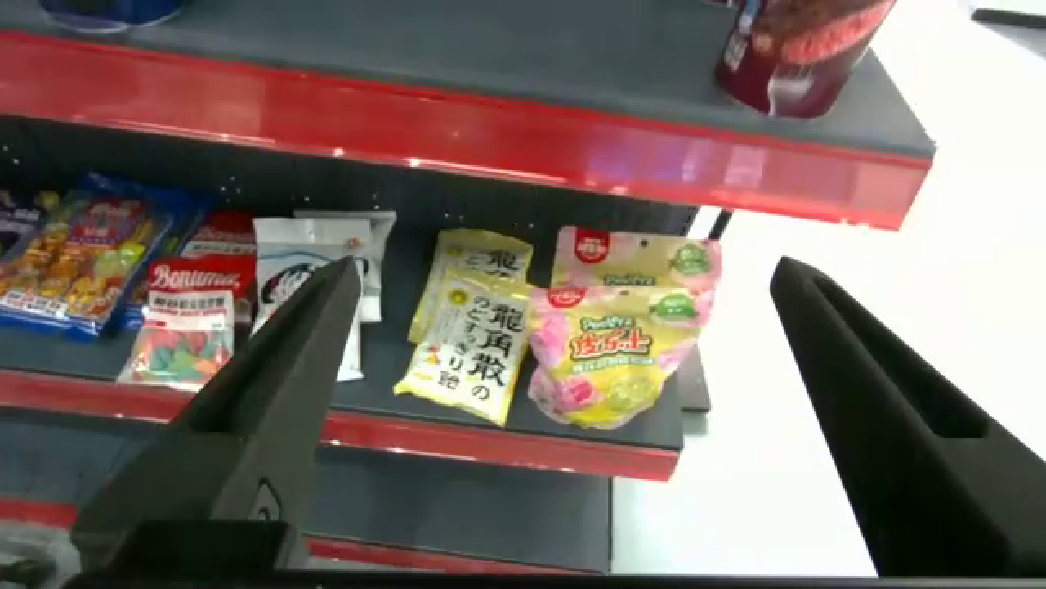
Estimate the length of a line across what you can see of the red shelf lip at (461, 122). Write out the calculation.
True size ≈ 4.1 cm
Opposite edges: (455, 173), (466, 93)
Size in the image = √((466 − 455)² + (173 − 93)²) = 81 px
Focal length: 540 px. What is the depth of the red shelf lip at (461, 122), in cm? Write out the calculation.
Depth = focal length × true size ÷ size in the image = 540 × 4.1 ÷ 81 = 27.3 cm
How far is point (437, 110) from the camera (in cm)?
27.5
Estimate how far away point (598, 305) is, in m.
0.508
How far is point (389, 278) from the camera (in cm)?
73.1
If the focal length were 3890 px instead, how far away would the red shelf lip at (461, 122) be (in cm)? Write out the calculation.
Depth = focal length × true size ÷ size in the image = 3890 × 4.1 ÷ 81 = 196.9 cm
